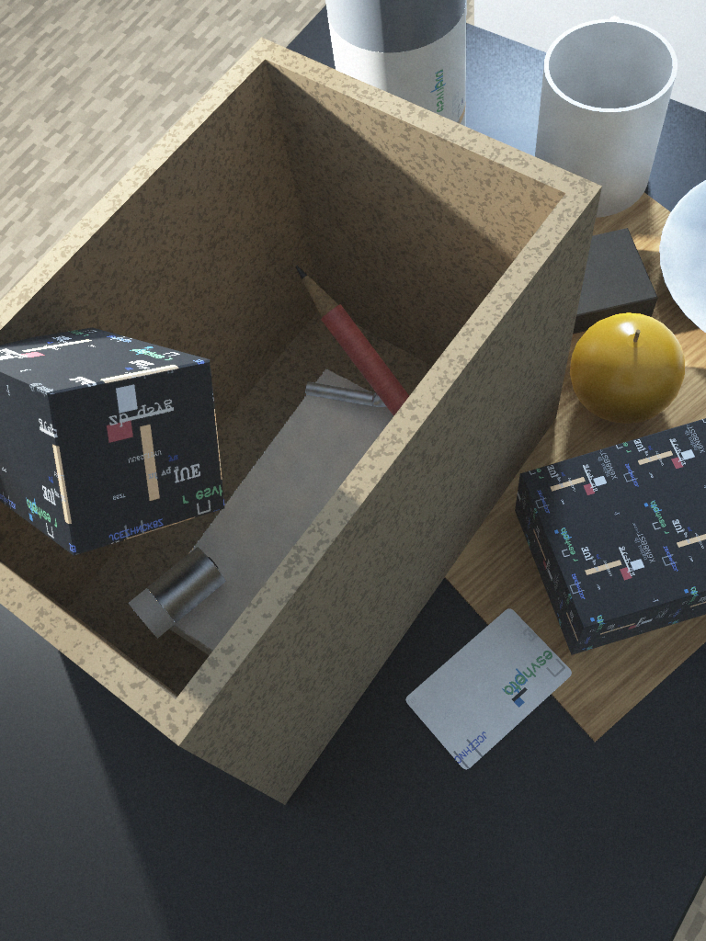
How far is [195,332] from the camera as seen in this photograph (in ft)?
1.79

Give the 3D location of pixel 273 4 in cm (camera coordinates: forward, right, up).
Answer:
(200.1, -17.5, 102.6)

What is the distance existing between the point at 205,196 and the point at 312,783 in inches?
13.23

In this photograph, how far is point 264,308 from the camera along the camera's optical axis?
23.58 inches

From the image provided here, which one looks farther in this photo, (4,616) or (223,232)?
(4,616)

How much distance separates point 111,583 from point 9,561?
9.1cm

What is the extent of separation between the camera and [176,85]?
6.316ft

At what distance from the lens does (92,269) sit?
0.44m

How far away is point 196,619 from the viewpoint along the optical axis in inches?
20.73

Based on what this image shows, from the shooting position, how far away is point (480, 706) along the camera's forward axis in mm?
534

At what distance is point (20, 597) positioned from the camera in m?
0.36

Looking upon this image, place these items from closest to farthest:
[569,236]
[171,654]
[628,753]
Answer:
[569,236], [628,753], [171,654]

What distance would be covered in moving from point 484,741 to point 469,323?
260 millimetres

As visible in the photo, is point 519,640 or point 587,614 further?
point 519,640

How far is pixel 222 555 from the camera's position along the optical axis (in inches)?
21.34

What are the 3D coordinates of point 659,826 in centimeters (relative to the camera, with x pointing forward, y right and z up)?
(50.0, 16.8, -19.6)

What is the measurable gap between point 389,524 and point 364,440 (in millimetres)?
165
